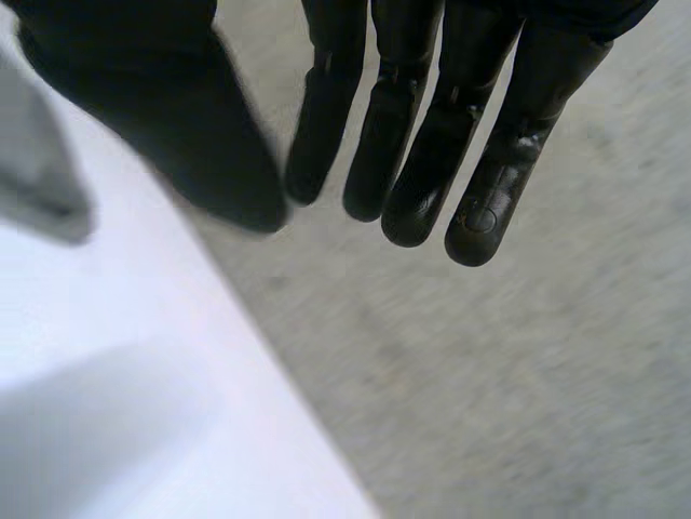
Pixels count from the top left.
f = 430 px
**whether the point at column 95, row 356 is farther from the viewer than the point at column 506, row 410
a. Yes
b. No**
b.

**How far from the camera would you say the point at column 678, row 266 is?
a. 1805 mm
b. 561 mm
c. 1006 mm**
b.

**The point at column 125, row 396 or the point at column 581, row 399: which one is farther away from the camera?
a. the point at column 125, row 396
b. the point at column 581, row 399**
b.

